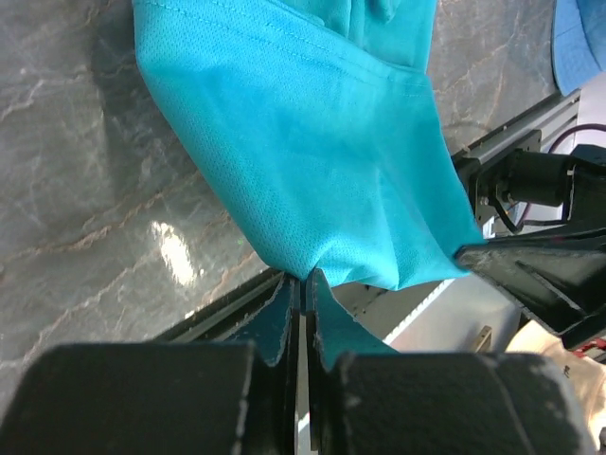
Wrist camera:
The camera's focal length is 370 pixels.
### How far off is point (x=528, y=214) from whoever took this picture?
538 mm.

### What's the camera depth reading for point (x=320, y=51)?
218 mm.

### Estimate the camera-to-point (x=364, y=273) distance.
184 mm.

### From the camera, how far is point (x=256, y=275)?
235 mm.

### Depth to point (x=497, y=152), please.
436 mm.

